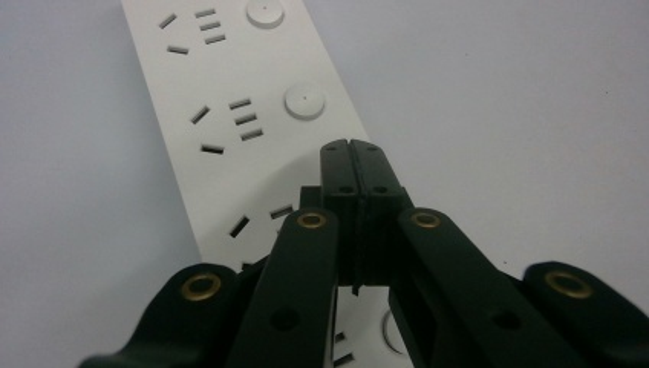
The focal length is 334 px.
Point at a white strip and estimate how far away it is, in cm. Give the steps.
Pixel: (231, 115)
Edges: (165, 140), (342, 84)
Apparent size = √((342 − 165)² + (140 − 84)²) = 186 px
Actual size ≈ 6.8 cm
Depth = focal length × actual size ÷ apparent size = 334 × 6.8 ÷ 186 = 12.2 cm
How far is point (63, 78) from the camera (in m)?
0.149
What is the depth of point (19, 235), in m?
0.127
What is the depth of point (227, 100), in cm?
12.1
